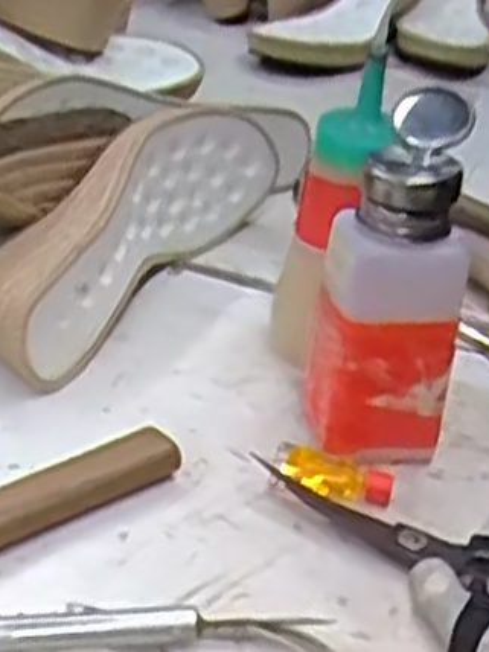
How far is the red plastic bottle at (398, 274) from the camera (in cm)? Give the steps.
Edges: (426, 86), (364, 461)
Real size ≈ 16.8 cm
Size in the image = sqrt((426 - 364)^2 + (461 - 86)^2) = 380 px
Focal length ≈ 1120 px
Distance from the camera = focal length * real size / size in the image = 1120 * 16.8 / 380 = 49.5 cm
